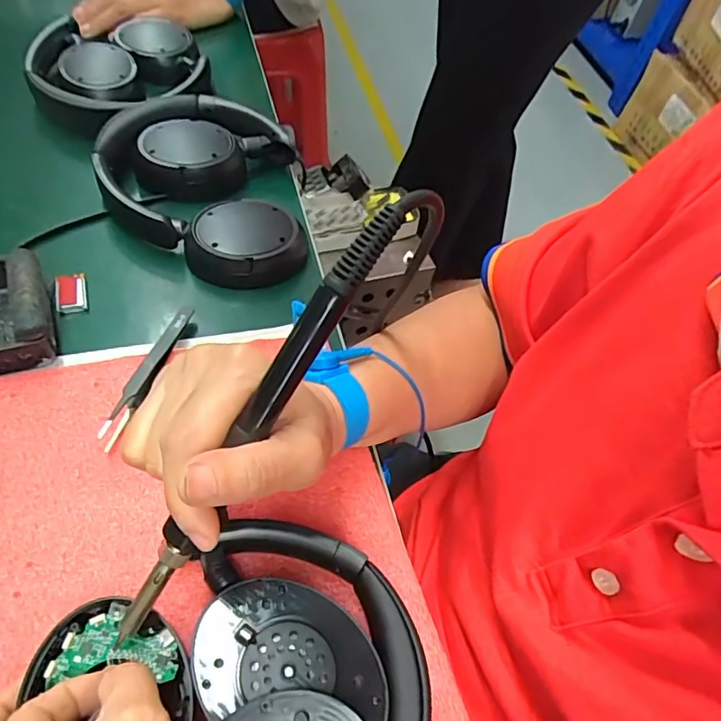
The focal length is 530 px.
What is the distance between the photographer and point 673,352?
0.23 m

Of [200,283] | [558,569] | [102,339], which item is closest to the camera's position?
[558,569]

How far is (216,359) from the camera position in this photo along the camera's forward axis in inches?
8.16

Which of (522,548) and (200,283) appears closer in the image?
(522,548)

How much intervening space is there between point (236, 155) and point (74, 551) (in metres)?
0.33

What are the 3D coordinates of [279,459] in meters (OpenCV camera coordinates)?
(-0.030, 0.037, 0.189)

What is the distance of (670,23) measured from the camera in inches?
67.08

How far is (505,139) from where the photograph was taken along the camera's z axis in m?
0.94

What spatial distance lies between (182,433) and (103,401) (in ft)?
0.52

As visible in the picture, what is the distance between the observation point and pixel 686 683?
0.620 feet

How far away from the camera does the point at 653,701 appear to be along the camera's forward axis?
19.7 centimetres

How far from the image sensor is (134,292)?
38.0 cm

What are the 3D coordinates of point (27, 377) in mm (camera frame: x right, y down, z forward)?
(-208, 11, 312)

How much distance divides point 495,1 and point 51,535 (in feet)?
2.89

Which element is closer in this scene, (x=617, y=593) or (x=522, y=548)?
(x=617, y=593)

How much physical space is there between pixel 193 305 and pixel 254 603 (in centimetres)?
22.8

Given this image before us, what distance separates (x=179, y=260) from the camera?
0.41 metres

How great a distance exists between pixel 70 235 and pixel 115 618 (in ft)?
1.00

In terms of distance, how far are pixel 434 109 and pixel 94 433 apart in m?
0.79

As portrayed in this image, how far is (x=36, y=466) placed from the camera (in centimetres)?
27.9

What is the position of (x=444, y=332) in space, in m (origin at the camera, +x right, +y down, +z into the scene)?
(0.050, -0.015, 0.344)

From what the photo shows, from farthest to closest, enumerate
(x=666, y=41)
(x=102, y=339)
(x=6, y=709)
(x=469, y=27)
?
(x=666, y=41) > (x=469, y=27) > (x=102, y=339) > (x=6, y=709)

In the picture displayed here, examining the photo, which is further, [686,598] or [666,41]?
[666,41]
